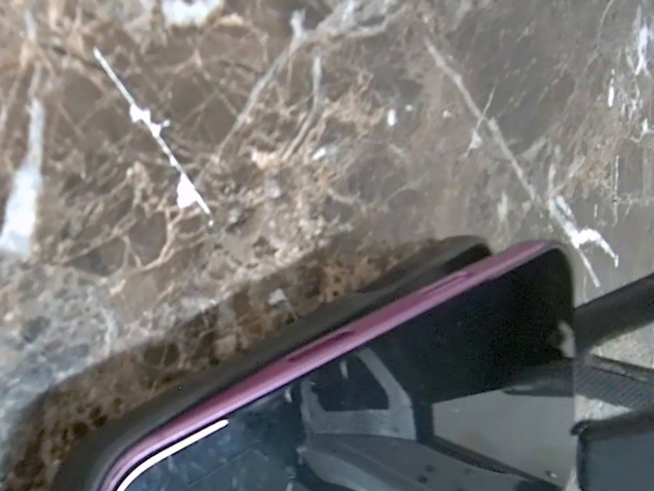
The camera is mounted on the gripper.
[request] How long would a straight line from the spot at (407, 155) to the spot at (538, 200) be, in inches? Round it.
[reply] Estimated: 3 in.
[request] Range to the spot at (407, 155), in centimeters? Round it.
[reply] The camera is 17 cm from the spot at (407, 155).
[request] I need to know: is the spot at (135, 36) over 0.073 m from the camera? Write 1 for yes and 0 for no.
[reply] 1
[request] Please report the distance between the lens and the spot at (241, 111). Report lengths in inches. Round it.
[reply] The depth is 5 in.
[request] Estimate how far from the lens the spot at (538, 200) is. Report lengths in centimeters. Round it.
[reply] Roughly 24 cm.
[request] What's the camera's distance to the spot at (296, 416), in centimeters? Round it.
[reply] The depth is 11 cm.
